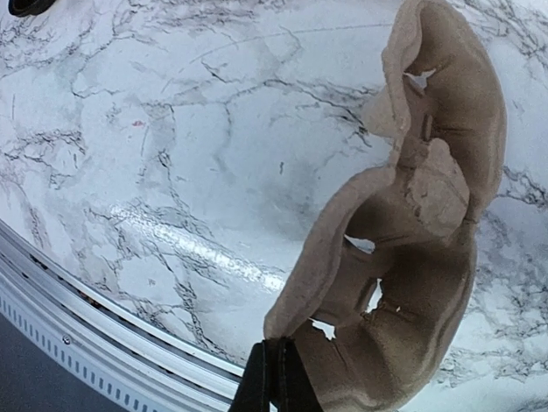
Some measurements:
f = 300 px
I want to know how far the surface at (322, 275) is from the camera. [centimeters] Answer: Roughly 8.4 cm from the viewpoint.
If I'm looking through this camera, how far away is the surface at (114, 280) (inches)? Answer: The depth is 8.6 in.
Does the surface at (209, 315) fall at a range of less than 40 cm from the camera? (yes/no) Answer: Yes
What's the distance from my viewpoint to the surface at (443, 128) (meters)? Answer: 0.138 m from the camera.
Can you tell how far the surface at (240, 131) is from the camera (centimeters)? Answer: 19.4 cm.
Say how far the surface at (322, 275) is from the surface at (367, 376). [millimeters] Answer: Around 70 mm.
